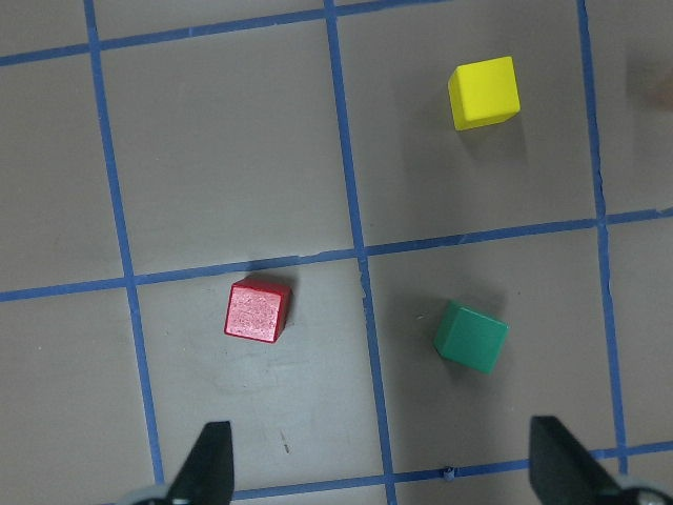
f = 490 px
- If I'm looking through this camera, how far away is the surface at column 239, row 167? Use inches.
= 19
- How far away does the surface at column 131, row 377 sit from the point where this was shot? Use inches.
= 20
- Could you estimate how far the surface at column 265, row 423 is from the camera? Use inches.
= 20
